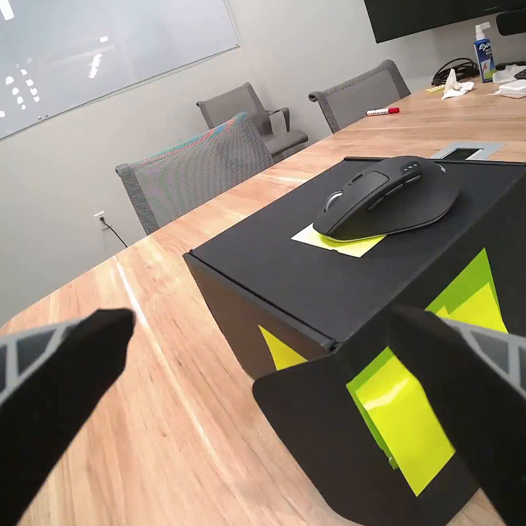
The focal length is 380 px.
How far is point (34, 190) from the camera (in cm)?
233.6
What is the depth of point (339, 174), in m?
0.408
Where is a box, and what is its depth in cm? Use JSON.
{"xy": [390, 261], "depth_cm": 23.4}
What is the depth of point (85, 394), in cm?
8.4
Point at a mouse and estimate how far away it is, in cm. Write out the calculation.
Pixel: (390, 201)
Opposite edges: (326, 202), (459, 192)
Apparent size = √((459 − 326)² + (202 − 192)²) = 133 px
True size ≈ 9.2 cm
Distance from the camera = focal length × true size ÷ apparent size = 380 × 9.2 ÷ 133 = 26.3 cm
